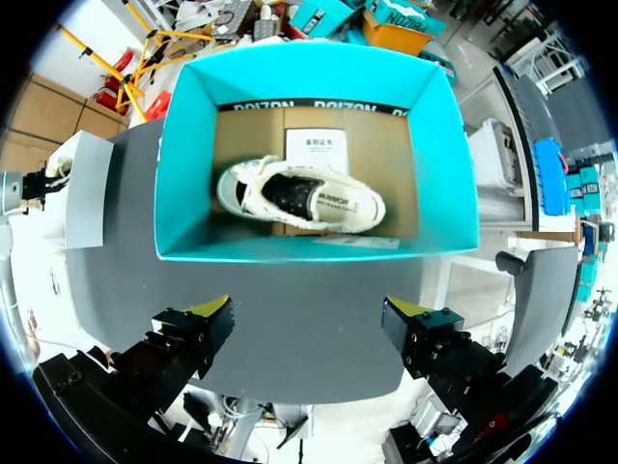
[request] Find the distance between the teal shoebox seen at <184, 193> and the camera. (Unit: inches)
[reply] Maybe 10.1 inches.
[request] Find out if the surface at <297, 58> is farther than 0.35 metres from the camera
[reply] No
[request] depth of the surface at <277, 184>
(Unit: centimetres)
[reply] Estimated at 28.6 centimetres.
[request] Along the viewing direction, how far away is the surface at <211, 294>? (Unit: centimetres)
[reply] It's 34.8 centimetres away.
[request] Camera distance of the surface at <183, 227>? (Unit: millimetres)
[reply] About 253 millimetres from the camera.
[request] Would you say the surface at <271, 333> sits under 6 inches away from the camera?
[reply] No
